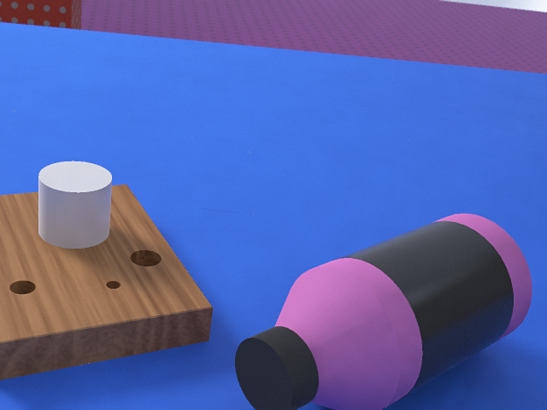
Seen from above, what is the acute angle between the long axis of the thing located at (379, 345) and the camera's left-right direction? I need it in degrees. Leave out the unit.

43

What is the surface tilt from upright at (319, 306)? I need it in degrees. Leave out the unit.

57

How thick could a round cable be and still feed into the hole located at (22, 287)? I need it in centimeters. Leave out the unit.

1.0

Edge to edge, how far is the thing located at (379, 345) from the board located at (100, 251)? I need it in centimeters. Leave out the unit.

3.2

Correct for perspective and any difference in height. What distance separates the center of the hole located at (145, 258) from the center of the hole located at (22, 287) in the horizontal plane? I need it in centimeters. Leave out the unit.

5.7

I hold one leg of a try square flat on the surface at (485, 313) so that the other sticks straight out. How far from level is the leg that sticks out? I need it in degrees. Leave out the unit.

19

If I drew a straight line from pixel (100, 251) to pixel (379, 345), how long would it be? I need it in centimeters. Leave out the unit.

14.5

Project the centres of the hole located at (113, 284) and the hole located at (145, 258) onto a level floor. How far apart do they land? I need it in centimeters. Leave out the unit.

2.7

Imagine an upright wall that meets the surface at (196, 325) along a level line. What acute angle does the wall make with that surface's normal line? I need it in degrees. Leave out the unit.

90

